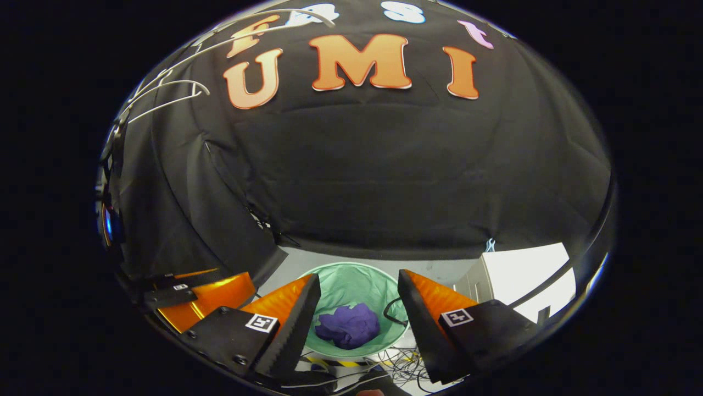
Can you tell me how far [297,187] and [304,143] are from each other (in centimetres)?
25.5

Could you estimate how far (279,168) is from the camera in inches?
30.35

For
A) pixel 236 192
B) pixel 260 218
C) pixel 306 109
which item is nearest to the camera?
pixel 306 109

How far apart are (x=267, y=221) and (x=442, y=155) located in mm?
1078

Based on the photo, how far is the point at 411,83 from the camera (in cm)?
48.4

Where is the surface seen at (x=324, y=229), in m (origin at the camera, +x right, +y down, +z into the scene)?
(-0.162, 0.175, 0.993)

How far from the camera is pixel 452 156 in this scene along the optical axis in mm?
651

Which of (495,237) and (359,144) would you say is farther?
(495,237)

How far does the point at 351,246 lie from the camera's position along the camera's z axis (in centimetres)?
106.3

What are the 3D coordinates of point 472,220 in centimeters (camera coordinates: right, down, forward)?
(69.1, 12.2, 85.1)

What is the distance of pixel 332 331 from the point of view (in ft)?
1.579

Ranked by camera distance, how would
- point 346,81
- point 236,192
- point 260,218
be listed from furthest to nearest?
point 260,218
point 236,192
point 346,81

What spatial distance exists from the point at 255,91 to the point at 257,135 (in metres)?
0.244

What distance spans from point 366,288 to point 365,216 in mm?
423

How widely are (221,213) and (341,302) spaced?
2.676 feet

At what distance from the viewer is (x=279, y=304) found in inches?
3.59

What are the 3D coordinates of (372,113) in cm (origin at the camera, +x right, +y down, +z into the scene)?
(7.1, -37.6, 57.8)

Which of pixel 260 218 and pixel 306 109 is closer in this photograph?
pixel 306 109

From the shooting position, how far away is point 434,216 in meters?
0.851

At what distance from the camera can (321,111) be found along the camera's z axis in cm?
58.7

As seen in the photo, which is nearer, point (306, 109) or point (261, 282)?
point (306, 109)

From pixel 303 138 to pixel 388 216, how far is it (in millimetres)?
584

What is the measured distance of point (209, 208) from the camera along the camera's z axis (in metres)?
0.727
